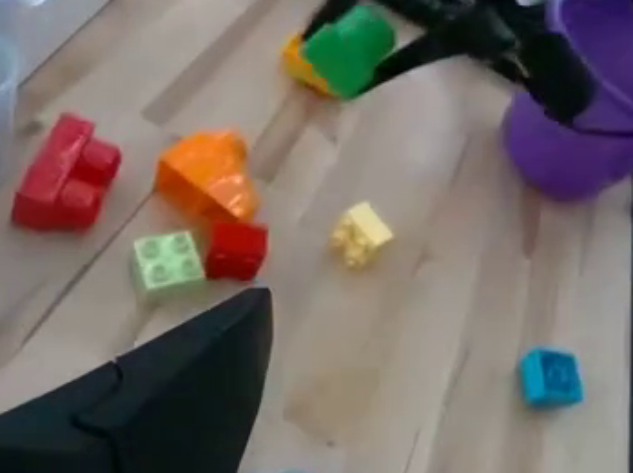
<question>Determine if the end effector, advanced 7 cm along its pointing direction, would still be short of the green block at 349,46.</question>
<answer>yes</answer>
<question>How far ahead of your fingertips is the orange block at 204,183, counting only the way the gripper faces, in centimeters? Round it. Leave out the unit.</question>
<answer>24</answer>
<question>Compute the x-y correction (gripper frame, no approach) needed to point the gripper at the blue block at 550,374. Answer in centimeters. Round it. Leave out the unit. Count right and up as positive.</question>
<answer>[9, -18]</answer>
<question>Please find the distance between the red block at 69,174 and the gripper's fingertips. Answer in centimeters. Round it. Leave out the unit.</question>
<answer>29</answer>
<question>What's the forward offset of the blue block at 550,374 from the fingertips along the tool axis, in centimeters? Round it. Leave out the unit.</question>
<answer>23</answer>
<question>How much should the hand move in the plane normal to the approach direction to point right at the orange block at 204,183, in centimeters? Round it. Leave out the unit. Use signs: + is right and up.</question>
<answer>[-13, -5]</answer>
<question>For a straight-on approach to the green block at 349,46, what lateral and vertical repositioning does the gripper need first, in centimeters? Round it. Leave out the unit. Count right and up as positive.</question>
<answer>[-4, 3]</answer>
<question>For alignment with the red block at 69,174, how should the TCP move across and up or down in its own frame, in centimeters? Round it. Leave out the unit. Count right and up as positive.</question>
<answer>[-20, -4]</answer>
